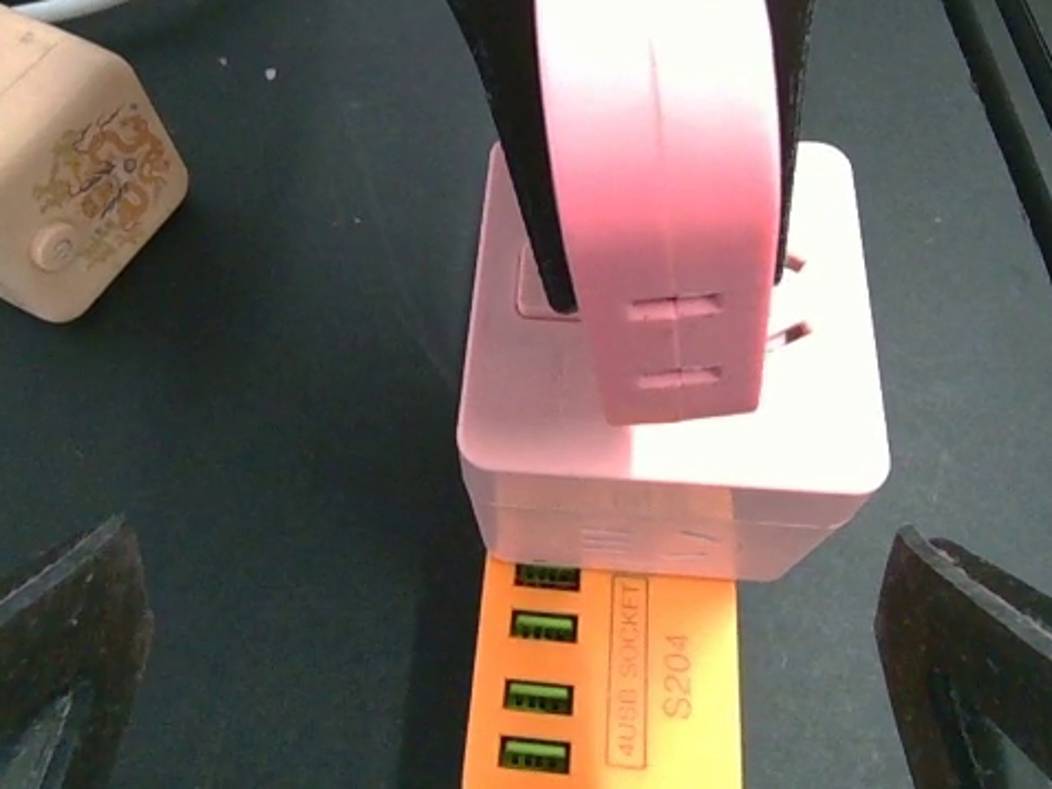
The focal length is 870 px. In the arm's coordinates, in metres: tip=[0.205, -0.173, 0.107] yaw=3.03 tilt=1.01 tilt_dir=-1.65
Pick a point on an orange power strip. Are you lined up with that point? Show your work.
Orange power strip: pixel (607, 673)
Going straight down, the gripper lands at: (535, 683)
Offset right in the image ≈ 0.013 m
Offset up in the image ≈ 0.001 m
Image right, in the arm's axes = (cos(yaw), sin(yaw)) = (cos(3.03), sin(3.03)) = (-0.994, 0.111)
Image up, in the arm's axes = (-sin(yaw), cos(yaw)) = (-0.111, -0.994)
Move = offset right × image right + offset up × image up = 0.013 × (-0.994, 0.111) + 0.001 × (-0.111, -0.994) = (-0.013, 0.000) m
New position = tip + move = (0.205, -0.173) + (-0.013, 0.000) = (0.192, -0.173) m
Length of the move = √((-0.013)² + 0.000²) = 0.013 m
Lined up (within 0.02 m)? 0.013 < 0.02, so yes
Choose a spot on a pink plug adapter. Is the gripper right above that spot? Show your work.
Pink plug adapter: pixel (623, 448)
Going straight down, the gripper lands at: (535, 683)
Offset right in the image ≈ 0.014 m
Offset up in the image ≈ 0.022 m
Image right, in the arm's axes = (cos(yaw), sin(yaw)) = (cos(3.03), sin(3.03)) = (-0.994, 0.111)
Image up, in the arm's axes = (-sin(yaw), cos(yaw)) = (-0.111, -0.994)
Move = offset right × image right + offset up × image up = 0.014 × (-0.994, 0.111) + 0.022 × (-0.111, -0.994) = (-0.016, -0.020) m
New position = tip + move = (0.205, -0.173) + (-0.016, -0.020) = (0.189, -0.193) m
Length of the move = √((-0.016)² + (-0.020)²) = 0.026 m
Lined up (within 0.02 m)? 0.026 ≥ 0.02, so no
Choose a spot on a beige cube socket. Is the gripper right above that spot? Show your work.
Beige cube socket: pixel (5, 144)
Going straight down, the gripper lands at: (535, 683)
Offset right in the image ≈ -0.117 m
Offset up in the image ≈ 0.106 m
Image right, in the arm's axes = (cos(yaw), sin(yaw)) = (cos(3.03), sin(3.03)) = (-0.994, 0.111)
Image up, in the arm's axes = (-sin(yaw), cos(yaw)) = (-0.111, -0.994)
Move = offset right × image right + offset up × image up = -0.117 × (-0.994, 0.111) + 0.106 × (-0.111, -0.994) = (0.105, -0.118) m
New position = tip + move = (0.205, -0.173) + (0.105, -0.118) = (0.310, -0.291) m
Length of the move = √(0.105² + (-0.118)²) = 0.158 m
Lined up (within 0.02 m)? 0.158 ≥ 0.02, so no
